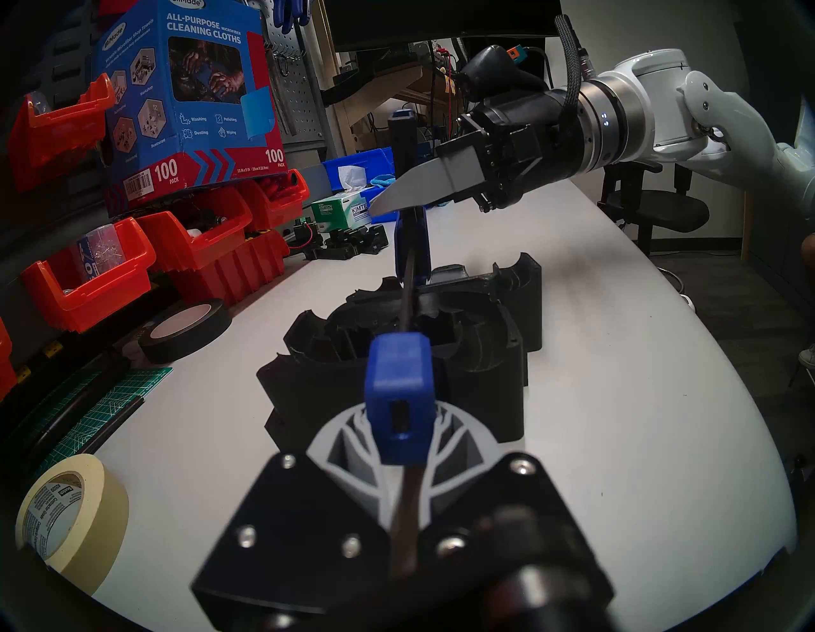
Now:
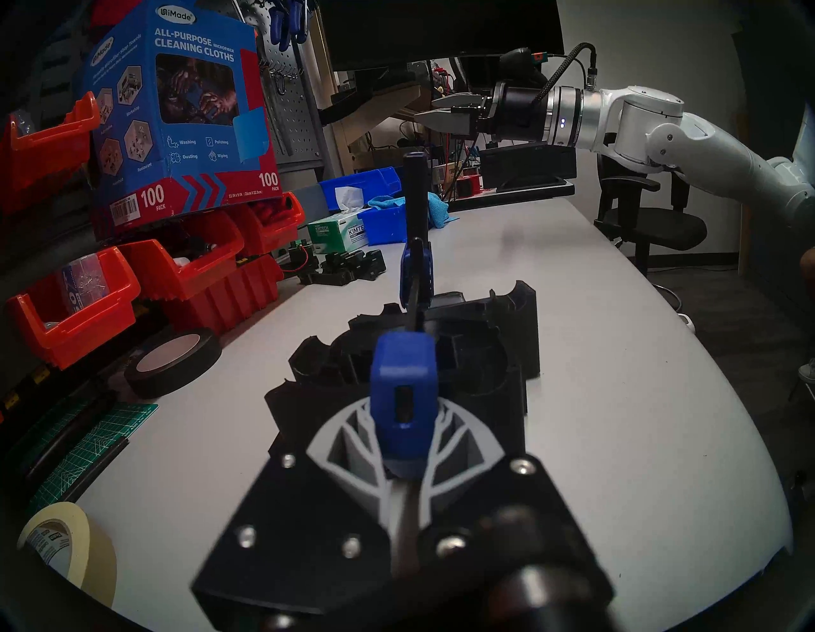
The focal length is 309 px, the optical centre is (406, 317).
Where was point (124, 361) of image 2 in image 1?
[137, 332]
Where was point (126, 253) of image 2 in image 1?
[142, 223]
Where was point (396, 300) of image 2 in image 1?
[394, 274]
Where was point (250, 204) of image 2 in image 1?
[257, 179]
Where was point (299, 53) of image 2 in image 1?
[301, 35]
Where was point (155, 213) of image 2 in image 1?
[169, 186]
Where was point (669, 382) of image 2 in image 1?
[653, 335]
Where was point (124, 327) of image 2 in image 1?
[140, 293]
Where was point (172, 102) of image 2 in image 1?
[183, 81]
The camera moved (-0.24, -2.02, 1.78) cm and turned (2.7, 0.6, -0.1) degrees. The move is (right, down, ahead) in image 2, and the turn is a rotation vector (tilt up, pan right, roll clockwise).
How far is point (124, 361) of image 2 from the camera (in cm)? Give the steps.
In image 1: (137, 332)
Lens distortion: too large to triangulate
Depth ≈ 40.1 cm
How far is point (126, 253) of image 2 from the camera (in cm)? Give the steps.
In image 1: (142, 223)
Lens distortion: too large to triangulate
Depth ≈ 28.5 cm
